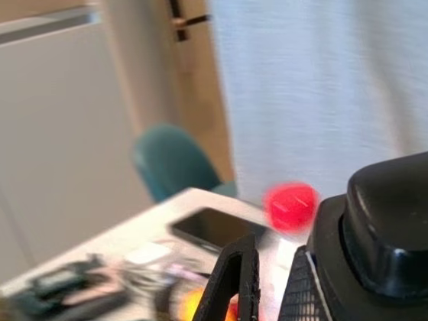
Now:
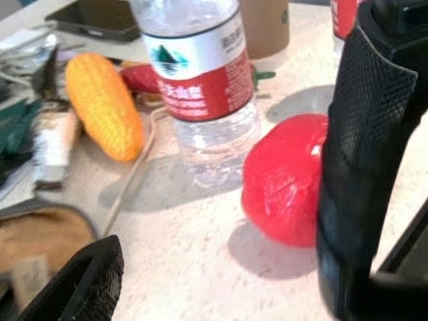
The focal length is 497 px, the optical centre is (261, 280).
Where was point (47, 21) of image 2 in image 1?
[171, 231]
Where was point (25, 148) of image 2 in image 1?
out of view
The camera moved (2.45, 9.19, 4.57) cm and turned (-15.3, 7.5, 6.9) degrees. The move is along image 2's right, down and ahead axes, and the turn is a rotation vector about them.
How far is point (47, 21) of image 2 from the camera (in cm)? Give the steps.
In image 1: (171, 231)
Lens distortion: too large to triangulate
Estimated depth ≈ 64.5 cm
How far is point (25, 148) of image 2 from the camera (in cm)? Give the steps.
In image 1: out of view, so can't triangulate
Estimated depth ≈ 43.1 cm
